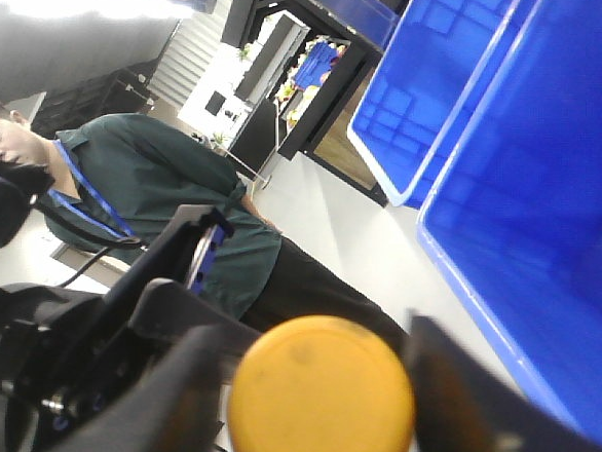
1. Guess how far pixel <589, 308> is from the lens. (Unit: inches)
17.6
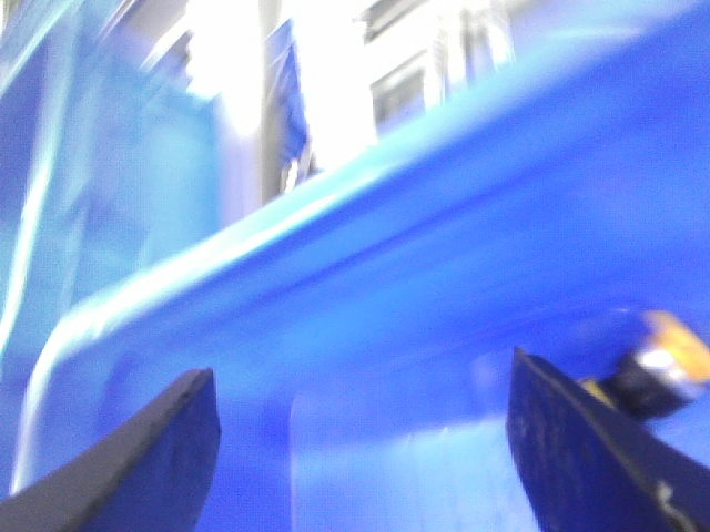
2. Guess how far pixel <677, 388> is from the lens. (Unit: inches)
8.3
